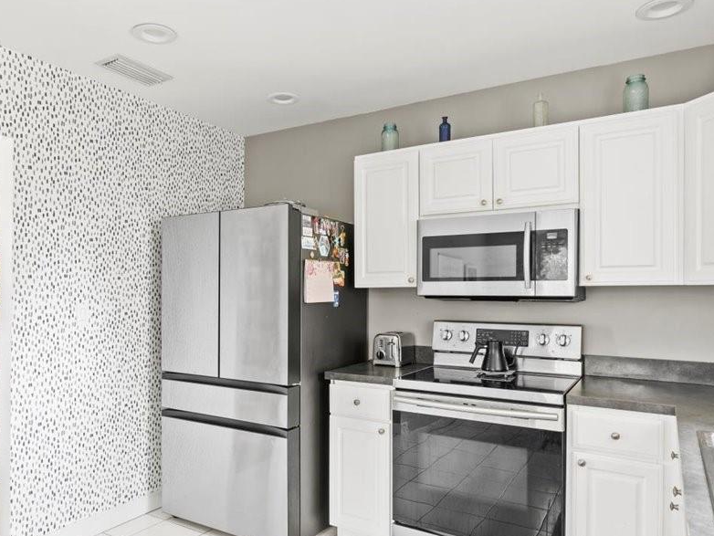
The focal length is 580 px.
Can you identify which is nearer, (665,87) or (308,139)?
(665,87)

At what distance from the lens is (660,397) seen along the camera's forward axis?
7.82 ft

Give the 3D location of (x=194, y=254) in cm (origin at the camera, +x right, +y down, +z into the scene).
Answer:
(-93, -8, 320)

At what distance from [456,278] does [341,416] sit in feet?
3.04

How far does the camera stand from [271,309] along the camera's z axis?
2.93 m

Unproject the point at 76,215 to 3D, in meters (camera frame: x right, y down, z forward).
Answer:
(-1.48, -0.27, 2.94)

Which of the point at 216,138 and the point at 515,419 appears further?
the point at 216,138

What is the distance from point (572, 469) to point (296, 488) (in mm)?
1323

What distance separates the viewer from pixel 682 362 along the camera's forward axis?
109 inches

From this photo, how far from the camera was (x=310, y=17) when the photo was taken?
244cm

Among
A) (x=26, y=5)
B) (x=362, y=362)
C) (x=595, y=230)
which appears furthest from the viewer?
(x=362, y=362)

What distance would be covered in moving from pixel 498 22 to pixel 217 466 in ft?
8.40

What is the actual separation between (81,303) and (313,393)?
1.32 m

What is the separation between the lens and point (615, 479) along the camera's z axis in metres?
2.32

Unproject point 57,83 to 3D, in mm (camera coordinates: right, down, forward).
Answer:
(-1531, -940, 2867)

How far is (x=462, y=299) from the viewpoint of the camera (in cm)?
313

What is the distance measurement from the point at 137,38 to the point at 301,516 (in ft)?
8.04

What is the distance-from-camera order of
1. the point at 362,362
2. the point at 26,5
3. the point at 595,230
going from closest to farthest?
1. the point at 26,5
2. the point at 595,230
3. the point at 362,362

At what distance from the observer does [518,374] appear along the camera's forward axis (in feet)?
9.52

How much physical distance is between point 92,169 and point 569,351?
2.65 meters

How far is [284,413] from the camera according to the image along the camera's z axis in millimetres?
2885

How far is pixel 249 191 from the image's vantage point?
4.19 m

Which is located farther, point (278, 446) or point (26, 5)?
point (278, 446)
